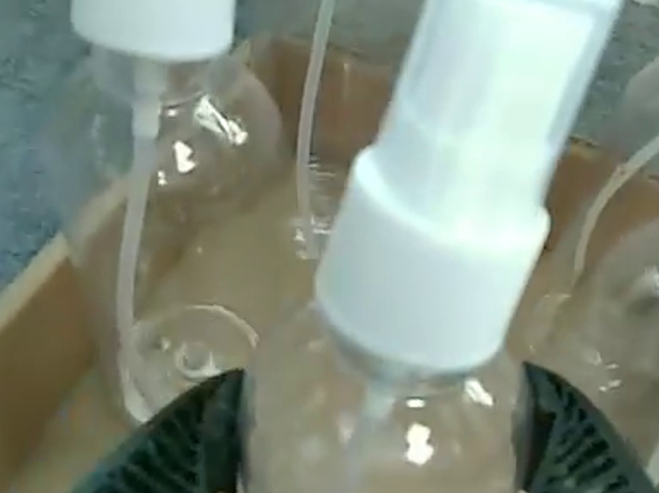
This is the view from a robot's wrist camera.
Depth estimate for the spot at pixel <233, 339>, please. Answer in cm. 20.6 centimetres
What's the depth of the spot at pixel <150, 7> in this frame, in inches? 4.2 inches
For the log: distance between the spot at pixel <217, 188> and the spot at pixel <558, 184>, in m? 0.117 metres
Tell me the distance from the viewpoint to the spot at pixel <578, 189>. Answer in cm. 21.1 centimetres
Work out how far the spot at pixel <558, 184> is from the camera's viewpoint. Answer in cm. 21.4 centimetres
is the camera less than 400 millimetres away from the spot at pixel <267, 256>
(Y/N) Y
